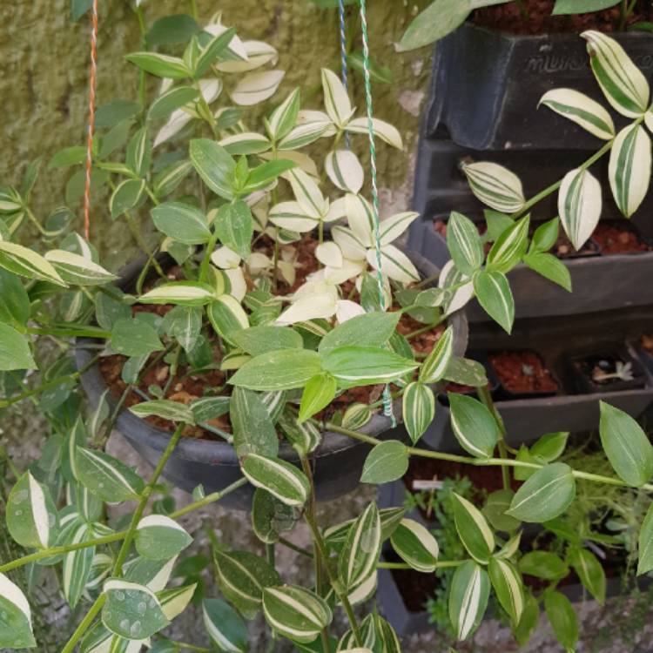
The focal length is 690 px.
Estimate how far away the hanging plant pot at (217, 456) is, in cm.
64.7
